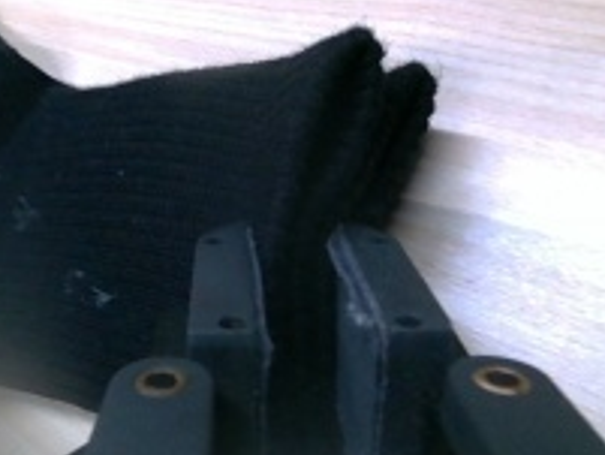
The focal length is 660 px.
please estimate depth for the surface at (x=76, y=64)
Looks like 0.184 m.

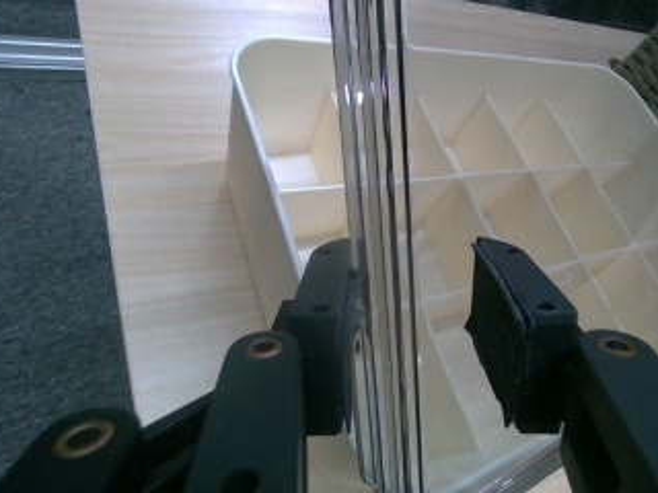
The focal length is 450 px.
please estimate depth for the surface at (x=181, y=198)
Looks like 0.241 m.

